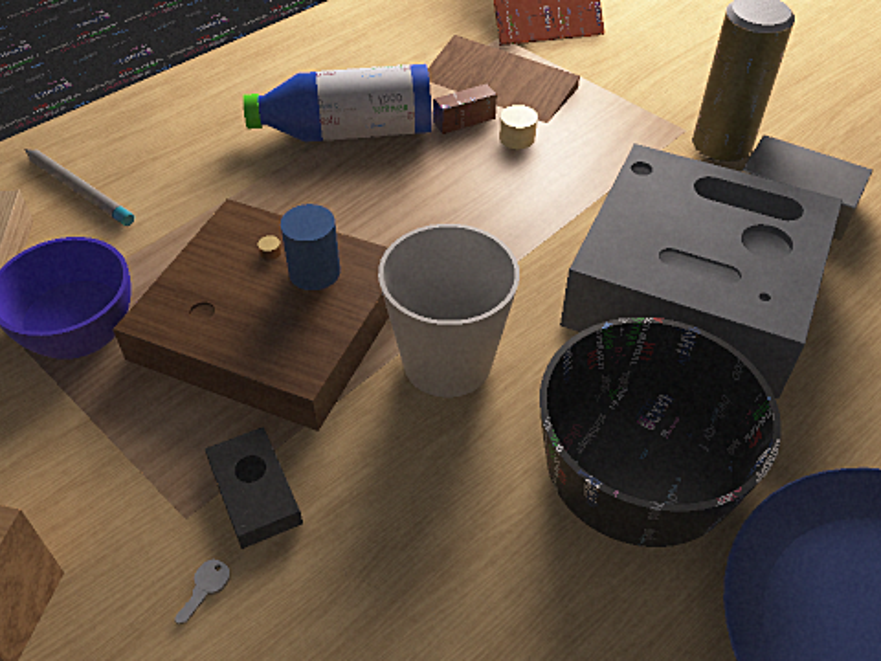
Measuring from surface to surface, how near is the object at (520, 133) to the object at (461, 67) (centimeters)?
1.7
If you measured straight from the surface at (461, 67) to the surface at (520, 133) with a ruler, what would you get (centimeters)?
13.1
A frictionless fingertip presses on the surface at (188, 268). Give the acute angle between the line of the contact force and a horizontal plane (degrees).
90
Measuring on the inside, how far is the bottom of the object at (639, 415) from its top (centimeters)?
5.9
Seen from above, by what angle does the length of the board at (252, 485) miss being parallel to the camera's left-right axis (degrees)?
64
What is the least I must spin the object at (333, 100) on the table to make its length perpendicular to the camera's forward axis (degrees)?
7
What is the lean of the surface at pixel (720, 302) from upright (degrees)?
90
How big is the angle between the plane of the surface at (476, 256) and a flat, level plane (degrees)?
81
